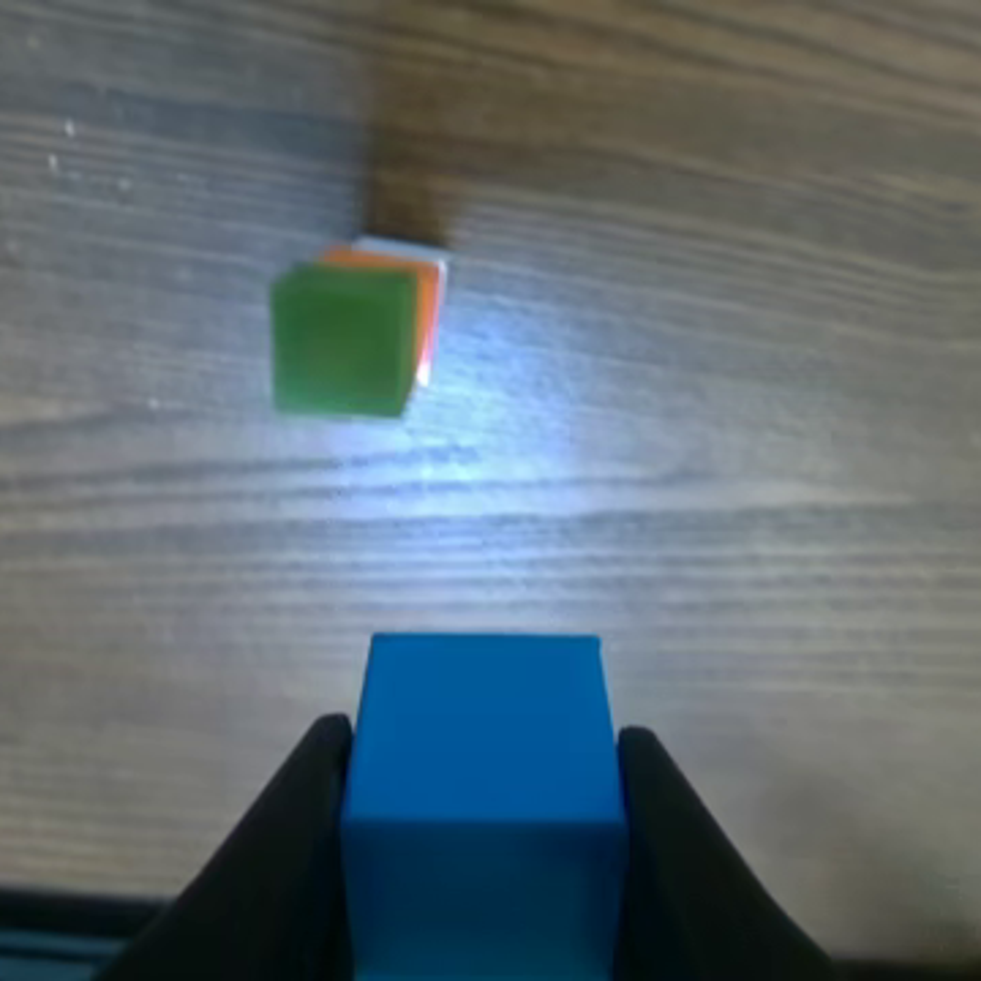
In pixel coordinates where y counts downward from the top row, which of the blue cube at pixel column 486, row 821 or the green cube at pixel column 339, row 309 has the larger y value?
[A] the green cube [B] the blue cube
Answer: B
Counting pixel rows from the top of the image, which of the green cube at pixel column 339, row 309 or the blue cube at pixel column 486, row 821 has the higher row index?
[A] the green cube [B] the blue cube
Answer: B
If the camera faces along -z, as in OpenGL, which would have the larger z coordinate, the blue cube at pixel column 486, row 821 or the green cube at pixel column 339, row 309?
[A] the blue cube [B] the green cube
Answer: A
